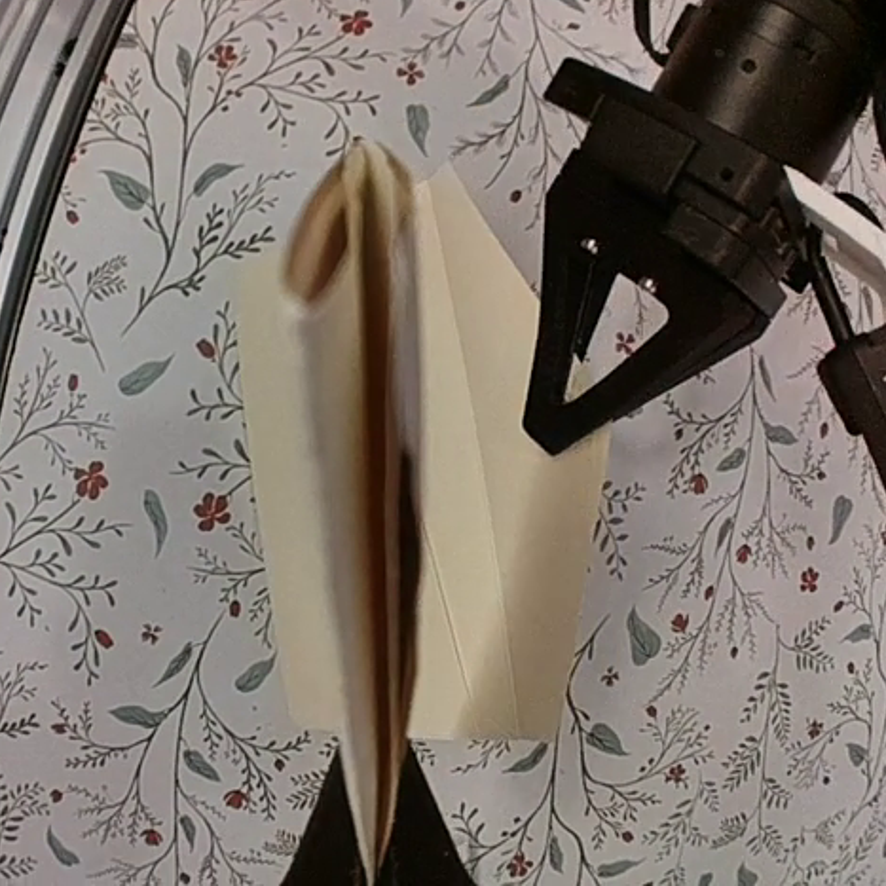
In the left-right direction, the envelope at [515, 545] is displaced from the claw by 0.047m to the right.
